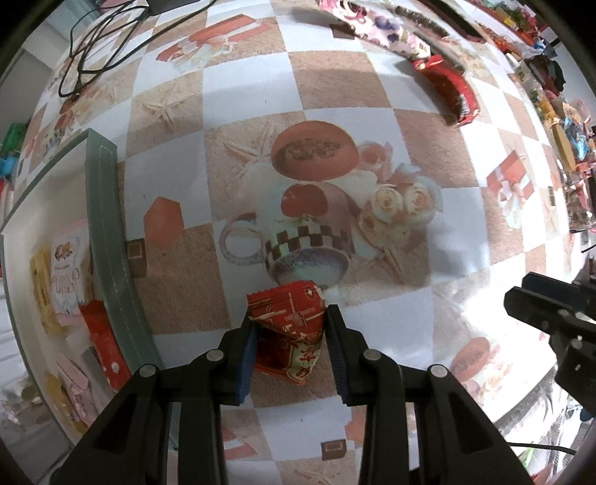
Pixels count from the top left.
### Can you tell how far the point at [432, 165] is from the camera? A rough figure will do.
approx. 5 inches

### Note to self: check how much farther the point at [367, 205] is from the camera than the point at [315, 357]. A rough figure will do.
approx. 1 inch

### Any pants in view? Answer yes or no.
no

